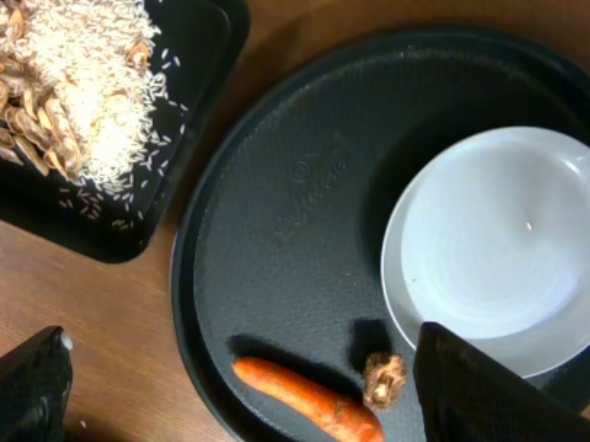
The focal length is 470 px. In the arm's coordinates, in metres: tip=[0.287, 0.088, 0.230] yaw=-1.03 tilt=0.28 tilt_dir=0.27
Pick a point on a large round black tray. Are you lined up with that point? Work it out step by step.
Large round black tray: at (318, 160)
Where the gripper would land: (219, 170)
Error right in the image ≈ 0.069 m
Error up in the image ≈ 0.005 m
Image right, in the arm's axes = (cos(yaw), sin(yaw)) = (cos(-1.03), sin(-1.03)) = (0.515, -0.857)
Image up, in the arm's axes = (-sin(yaw), cos(yaw)) = (0.857, 0.515)
Move = error right × image right + error up × image up = 0.069 × (0.515, -0.857) + 0.005 × (0.857, 0.515) = (0.040, -0.057) m
New position = tip + move = (0.287, 0.088) + (0.040, -0.057) = (0.327, 0.031) m
Distance to move = √(0.040² + (-0.057)²) = 0.070 m
Lined up (within 0.02 m)? 0.070 ≥ 0.02, so no
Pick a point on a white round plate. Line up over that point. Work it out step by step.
White round plate: at (509, 249)
Where the gripper would land: (219, 170)
Error right in the image ≈ 0.220 m
Error up in the image ≈ -0.065 m
Image right, in the arm's axes = (cos(yaw), sin(yaw)) = (cos(-1.03), sin(-1.03)) = (0.515, -0.857)
Image up, in the arm's axes = (-sin(yaw), cos(yaw)) = (0.857, 0.515)
Move = error right × image right + error up × image up = 0.220 × (0.515, -0.857) + (-0.065) × (0.857, 0.515) = (0.058, -0.222) m
New position = tip + move = (0.287, 0.088) + (0.058, -0.222) = (0.345, -0.134) m
Distance to move = √(0.058² + (-0.222)²) = 0.229 m
Lined up before the move (within 0.02 m)? 0.229 ≥ 0.02, so no
